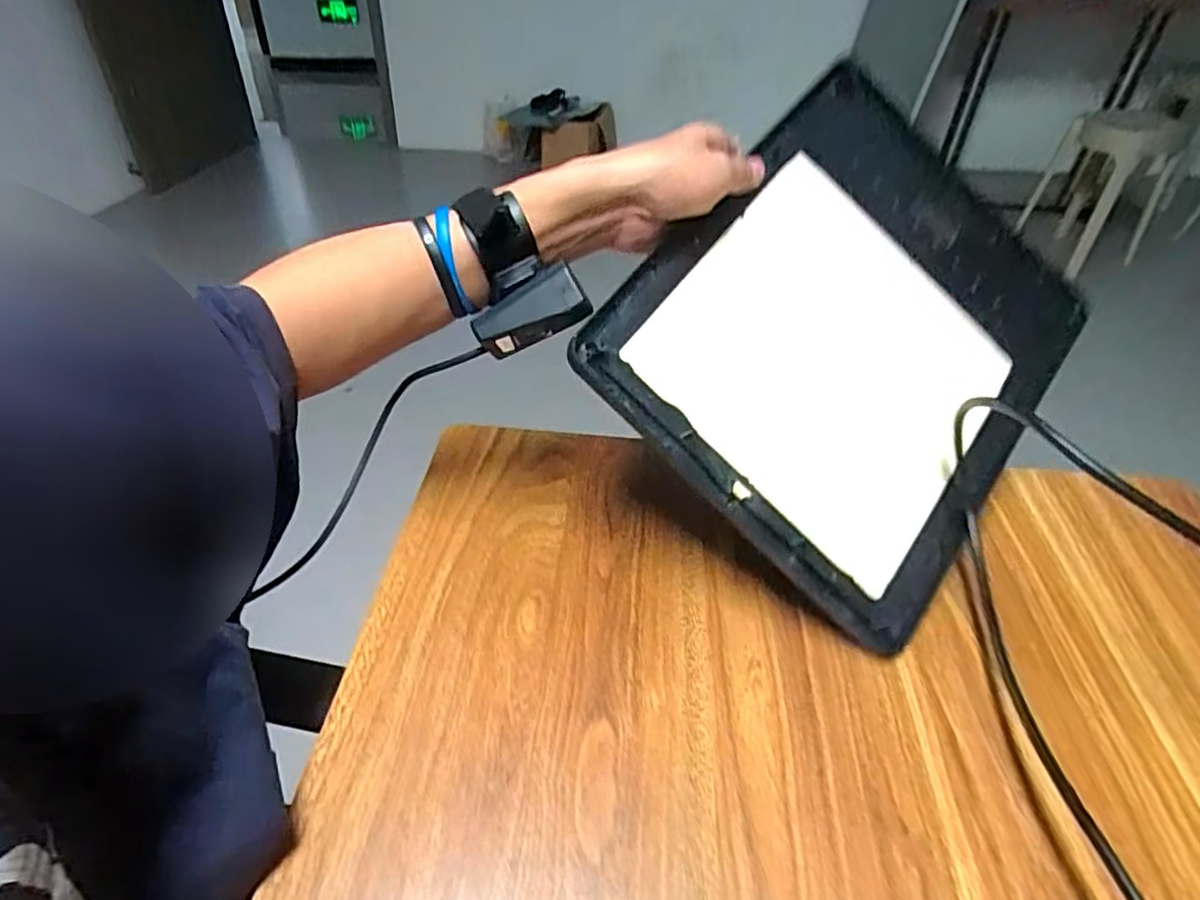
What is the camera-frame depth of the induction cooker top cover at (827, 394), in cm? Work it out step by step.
Edge pixels: (645, 259), (955, 562)
Physical span across the view ≈ 30.1 cm
Span in pixels = √((955 − 645)² + (562 − 259)²) = 433 px
Focal length ≈ 680 px
Distance from the camera = focal length × physical span ÷ span in pixels = 680 × 30.1 ÷ 433 = 47.3 cm
